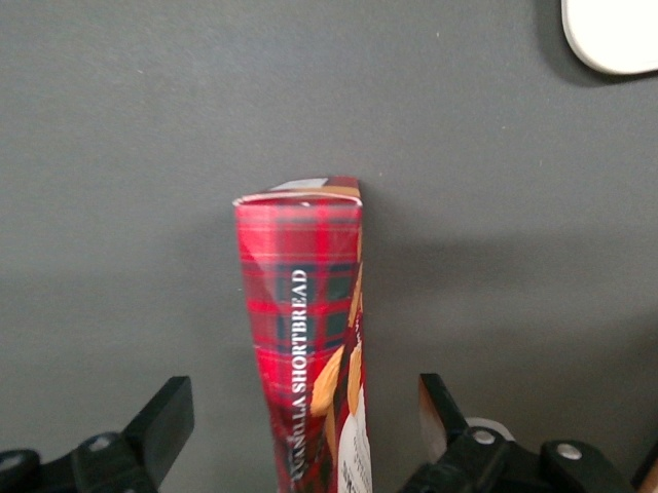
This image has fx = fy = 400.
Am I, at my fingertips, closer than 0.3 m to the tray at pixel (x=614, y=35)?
Yes
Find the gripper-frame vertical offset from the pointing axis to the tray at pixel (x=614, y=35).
Up 0.154 m
